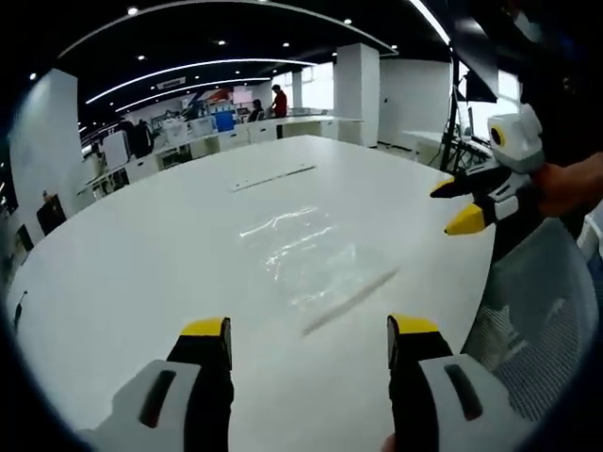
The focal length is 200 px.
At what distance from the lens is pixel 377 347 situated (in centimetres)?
17.5

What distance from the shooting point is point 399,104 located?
3967 millimetres

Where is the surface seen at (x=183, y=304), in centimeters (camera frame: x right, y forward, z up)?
(-16.6, 21.6, -10.4)

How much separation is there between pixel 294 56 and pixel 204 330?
21.594ft

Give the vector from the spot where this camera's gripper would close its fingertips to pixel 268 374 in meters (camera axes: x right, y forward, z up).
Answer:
(-0.035, 0.030, -0.094)

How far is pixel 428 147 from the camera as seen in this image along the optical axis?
74.13 inches

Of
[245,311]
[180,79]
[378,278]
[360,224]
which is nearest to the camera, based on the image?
[245,311]

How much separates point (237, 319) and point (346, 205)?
31.9 cm

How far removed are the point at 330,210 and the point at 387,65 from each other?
5693mm

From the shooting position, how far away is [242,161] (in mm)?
771

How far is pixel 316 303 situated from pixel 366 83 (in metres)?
5.02

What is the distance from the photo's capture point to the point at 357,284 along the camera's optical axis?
0.25 m

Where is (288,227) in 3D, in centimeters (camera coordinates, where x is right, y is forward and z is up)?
(-3.3, 36.4, 0.0)

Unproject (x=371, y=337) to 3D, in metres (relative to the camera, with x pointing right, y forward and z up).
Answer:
(0.071, 0.186, -0.121)

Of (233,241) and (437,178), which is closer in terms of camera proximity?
(233,241)

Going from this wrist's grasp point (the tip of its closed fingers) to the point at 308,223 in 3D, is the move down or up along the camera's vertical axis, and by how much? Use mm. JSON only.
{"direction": "up", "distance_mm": 57}

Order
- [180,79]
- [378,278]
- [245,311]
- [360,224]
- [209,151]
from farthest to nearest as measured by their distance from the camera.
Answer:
[180,79]
[209,151]
[360,224]
[378,278]
[245,311]

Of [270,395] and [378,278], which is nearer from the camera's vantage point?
[270,395]

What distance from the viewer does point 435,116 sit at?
3406mm

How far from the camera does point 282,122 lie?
97.65 inches

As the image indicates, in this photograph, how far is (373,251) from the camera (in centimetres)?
30.3

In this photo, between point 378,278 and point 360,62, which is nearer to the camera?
point 378,278

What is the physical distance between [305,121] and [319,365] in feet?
10.17

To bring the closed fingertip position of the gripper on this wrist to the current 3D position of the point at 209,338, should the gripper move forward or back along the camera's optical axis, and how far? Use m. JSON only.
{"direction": "back", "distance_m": 0.044}

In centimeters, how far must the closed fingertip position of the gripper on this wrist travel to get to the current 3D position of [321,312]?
10.8

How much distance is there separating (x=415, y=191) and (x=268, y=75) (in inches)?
285.77

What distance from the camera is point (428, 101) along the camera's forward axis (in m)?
3.36
